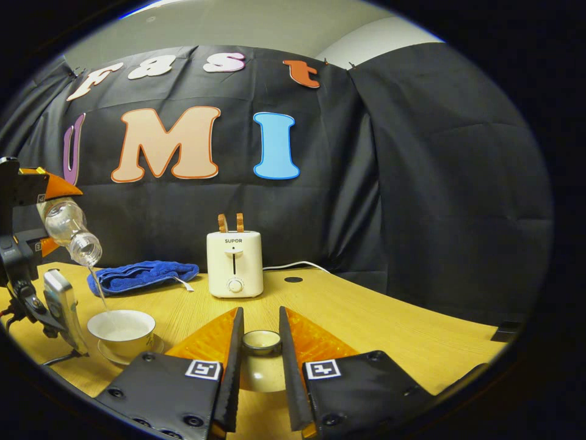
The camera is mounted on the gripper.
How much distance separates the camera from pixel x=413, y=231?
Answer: Roughly 61 centimeters.
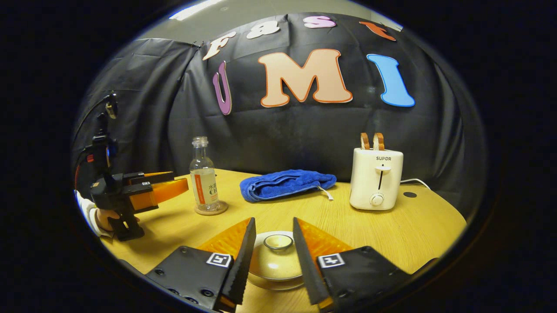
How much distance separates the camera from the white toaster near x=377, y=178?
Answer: Roughly 28 centimeters.
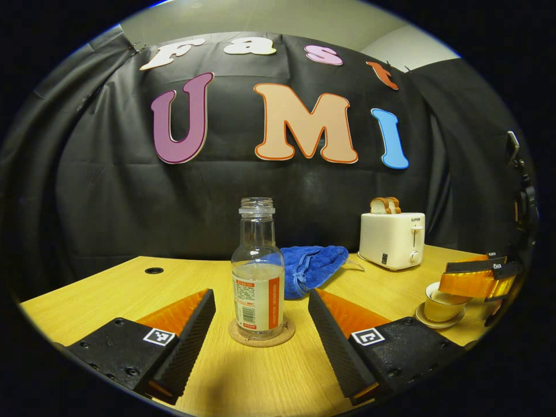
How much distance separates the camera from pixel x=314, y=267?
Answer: Roughly 39 centimeters.
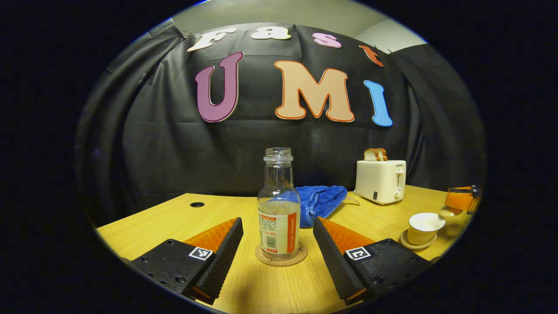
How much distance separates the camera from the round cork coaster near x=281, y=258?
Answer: Roughly 16 centimeters.
